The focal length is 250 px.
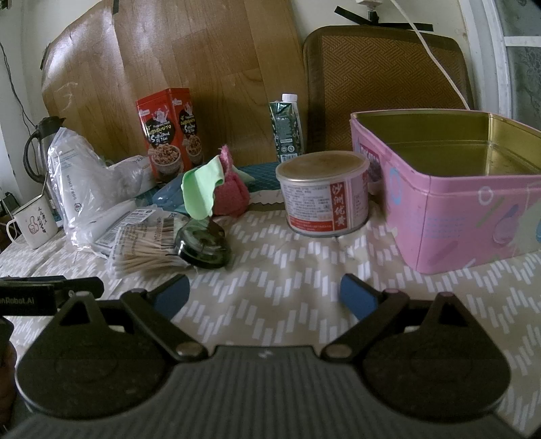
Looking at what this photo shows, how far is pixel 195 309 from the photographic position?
15.6 cm

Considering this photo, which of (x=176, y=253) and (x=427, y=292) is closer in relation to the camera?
(x=427, y=292)

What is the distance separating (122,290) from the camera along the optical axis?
0.602 feet

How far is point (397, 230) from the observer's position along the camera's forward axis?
0.551 feet

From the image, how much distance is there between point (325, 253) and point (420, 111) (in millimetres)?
316

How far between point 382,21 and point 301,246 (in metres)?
0.46

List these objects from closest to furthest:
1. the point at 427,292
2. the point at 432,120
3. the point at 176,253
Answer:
the point at 427,292 < the point at 176,253 < the point at 432,120

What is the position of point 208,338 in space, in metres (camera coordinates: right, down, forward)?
(-0.033, 0.070, 0.133)

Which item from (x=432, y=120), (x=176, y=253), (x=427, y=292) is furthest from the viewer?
(x=432, y=120)

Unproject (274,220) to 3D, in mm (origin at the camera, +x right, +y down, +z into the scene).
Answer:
(9, 1, 239)

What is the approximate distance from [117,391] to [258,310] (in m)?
0.11

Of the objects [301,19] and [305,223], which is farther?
[301,19]

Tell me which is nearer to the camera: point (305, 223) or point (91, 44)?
point (305, 223)

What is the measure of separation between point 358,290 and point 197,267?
131 mm

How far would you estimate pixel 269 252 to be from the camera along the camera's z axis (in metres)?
0.19

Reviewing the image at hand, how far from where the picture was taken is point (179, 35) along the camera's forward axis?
389 millimetres

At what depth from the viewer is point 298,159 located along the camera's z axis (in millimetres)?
231

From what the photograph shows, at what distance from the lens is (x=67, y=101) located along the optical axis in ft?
1.56

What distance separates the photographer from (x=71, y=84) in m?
0.45

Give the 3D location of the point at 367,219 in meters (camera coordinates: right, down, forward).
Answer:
(0.089, 0.000, 0.204)

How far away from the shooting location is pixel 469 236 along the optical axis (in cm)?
11.7

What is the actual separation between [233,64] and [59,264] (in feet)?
1.47

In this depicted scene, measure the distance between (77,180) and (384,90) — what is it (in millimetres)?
518
